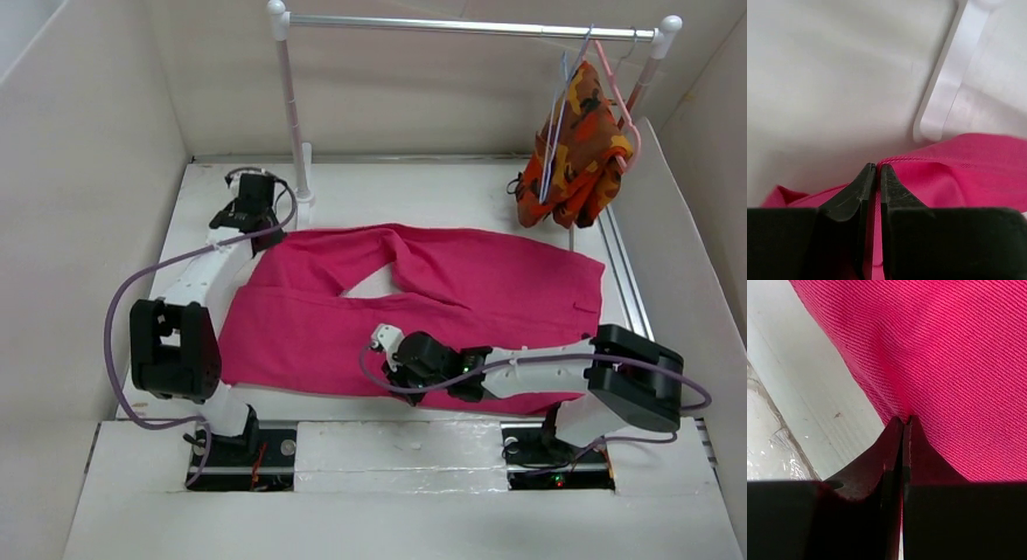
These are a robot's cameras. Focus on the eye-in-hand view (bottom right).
(1) If I wanted my jaws lined up with the trousers at x=1023, y=305, how far would I slide sideways? Roughly is fine.
Solution: 48 mm to the right, roughly.
(2) How far forward is the trousers at x=1023, y=305, measured from the fingertips along where the gripper points? Roughly is fine.
Solution: 27 mm along the approach axis.
